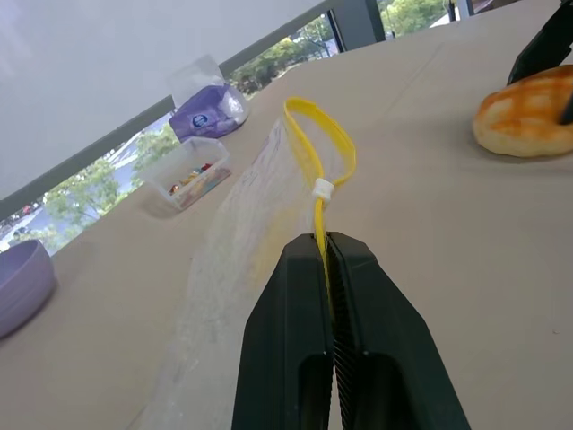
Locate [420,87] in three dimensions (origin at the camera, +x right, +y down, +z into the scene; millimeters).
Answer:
(134, -127, 350)

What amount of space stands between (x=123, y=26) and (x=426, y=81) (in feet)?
2.104

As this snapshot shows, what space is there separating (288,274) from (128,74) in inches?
31.70

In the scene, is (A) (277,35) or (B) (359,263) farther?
(A) (277,35)

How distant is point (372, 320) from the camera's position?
6.0 cm

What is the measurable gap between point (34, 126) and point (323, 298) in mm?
767

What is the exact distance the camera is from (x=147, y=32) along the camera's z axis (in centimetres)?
74.4

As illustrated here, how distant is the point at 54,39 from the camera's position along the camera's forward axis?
639 millimetres

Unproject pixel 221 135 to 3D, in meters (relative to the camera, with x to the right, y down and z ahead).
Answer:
(-0.097, -0.119, 0.525)

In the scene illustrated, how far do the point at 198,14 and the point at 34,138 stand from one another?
446 mm

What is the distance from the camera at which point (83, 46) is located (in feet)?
2.206

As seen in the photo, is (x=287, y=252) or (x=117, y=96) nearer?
(x=287, y=252)

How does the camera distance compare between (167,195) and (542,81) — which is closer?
(542,81)

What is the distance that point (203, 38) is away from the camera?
828 millimetres

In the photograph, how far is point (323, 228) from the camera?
96mm

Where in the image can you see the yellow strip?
(319, 142)

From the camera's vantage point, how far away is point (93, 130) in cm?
71.0

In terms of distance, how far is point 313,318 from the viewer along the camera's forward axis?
2.40 inches
